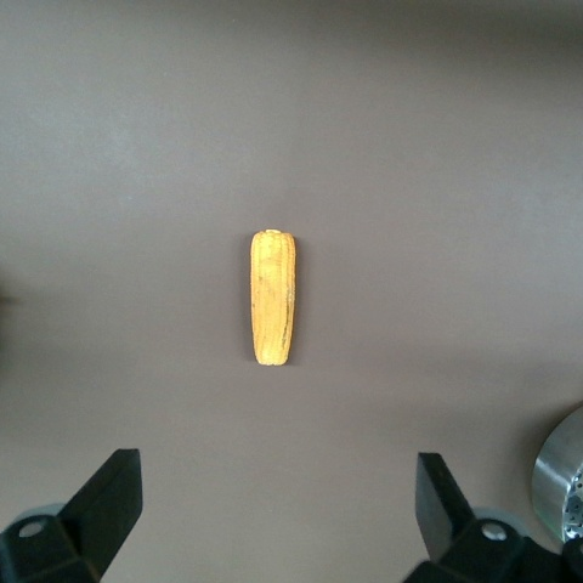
Left/right offset of the corn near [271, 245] with respect to the end effector?
Close to 3.2 centimeters left.
How far ahead of the fingertips is the corn, measured along the gripper's pointing direction?
36.1 centimeters or so.
